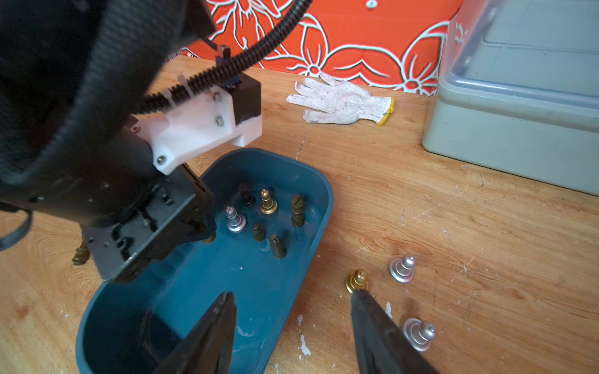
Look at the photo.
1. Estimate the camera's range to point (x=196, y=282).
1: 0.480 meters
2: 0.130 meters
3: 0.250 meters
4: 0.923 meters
3: 0.250 meters
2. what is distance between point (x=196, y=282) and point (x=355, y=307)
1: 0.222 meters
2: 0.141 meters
1: 0.222 meters
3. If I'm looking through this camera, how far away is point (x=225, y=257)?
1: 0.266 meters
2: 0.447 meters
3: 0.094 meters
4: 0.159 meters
1: 0.266 meters
